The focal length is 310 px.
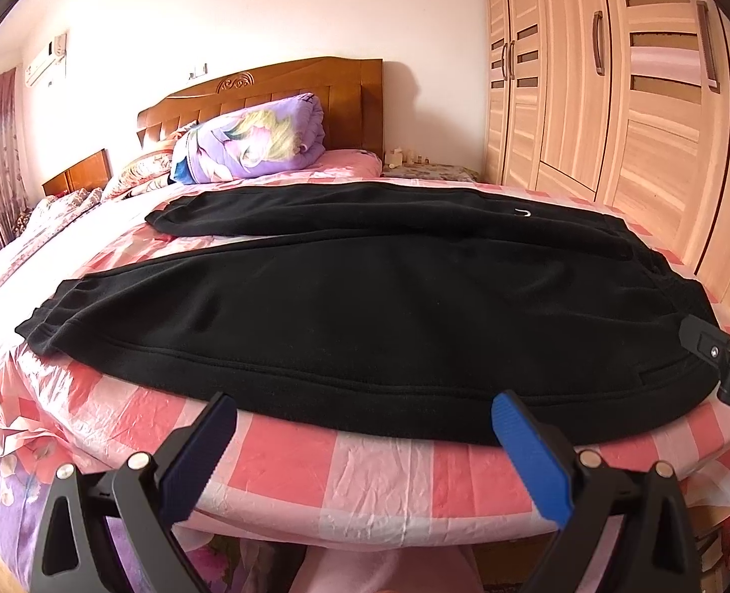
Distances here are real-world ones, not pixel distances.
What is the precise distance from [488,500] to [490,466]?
22 millimetres

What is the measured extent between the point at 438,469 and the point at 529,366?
100mm

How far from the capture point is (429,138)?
170.6 centimetres

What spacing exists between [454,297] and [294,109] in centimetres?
130.2

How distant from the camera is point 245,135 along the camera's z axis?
113.9cm

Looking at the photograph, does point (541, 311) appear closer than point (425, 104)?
Yes

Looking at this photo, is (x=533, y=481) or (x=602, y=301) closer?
(x=533, y=481)

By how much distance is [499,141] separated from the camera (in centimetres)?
140.0

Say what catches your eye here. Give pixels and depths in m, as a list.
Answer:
- pink-checked sheet (367, 480): 0.152 m
- headboard (287, 80): 1.467 m
- rolled purple quilt (252, 144): 1.145 m

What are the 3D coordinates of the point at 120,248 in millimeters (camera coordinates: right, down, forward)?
(-443, -93, 429)

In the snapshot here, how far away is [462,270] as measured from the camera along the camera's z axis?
0.30 meters

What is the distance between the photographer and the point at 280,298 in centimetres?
27.3

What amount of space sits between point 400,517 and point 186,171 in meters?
1.56

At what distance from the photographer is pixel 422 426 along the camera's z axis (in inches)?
6.75

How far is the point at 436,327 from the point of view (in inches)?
9.20

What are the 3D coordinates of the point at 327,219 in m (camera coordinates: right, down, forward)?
(-0.046, -0.095, 0.373)

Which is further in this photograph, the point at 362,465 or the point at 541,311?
the point at 541,311

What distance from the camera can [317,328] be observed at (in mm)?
238
